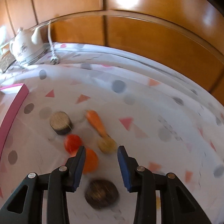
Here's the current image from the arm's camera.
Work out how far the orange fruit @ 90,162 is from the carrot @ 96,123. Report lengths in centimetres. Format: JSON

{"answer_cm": 6.9}

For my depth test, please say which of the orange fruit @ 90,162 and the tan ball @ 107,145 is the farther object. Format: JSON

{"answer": "tan ball"}

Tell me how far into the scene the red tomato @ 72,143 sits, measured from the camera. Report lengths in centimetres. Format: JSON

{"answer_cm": 14.6}

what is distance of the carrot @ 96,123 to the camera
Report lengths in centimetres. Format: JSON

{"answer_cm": 17.5}

